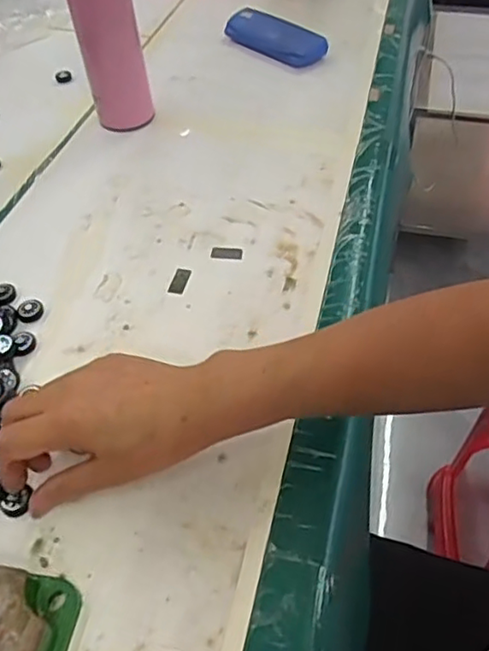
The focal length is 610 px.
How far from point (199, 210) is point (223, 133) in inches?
5.53

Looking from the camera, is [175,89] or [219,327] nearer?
[219,327]

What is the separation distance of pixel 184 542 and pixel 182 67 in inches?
23.13

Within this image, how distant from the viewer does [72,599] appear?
0.379 metres

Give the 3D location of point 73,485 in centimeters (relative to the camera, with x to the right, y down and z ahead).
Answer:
(-10.1, 9.3, 39.0)

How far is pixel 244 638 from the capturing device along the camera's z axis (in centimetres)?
36.4

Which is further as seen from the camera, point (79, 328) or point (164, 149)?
point (164, 149)

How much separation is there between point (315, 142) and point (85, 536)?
0.444 meters

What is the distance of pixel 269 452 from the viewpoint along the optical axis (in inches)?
16.86

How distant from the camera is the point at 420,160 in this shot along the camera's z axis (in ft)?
4.675

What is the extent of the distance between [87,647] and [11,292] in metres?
0.281

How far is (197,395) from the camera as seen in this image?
0.375 meters

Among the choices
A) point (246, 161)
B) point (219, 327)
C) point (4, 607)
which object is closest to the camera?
point (4, 607)

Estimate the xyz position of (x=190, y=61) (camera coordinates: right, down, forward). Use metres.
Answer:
(-0.071, -0.344, 0.768)

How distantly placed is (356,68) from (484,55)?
2.538ft

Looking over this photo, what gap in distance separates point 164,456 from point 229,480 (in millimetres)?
58

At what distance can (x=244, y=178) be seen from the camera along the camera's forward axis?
61.0 centimetres

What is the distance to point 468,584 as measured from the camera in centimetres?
56.9

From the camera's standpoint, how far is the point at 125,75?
0.641 m

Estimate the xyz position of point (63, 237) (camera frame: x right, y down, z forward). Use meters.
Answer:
(-0.167, -0.083, 0.574)

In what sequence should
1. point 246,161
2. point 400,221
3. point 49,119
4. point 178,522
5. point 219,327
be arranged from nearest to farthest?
point 178,522
point 219,327
point 246,161
point 49,119
point 400,221

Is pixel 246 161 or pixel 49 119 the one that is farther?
pixel 49 119

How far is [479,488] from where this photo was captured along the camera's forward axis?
1.219 m
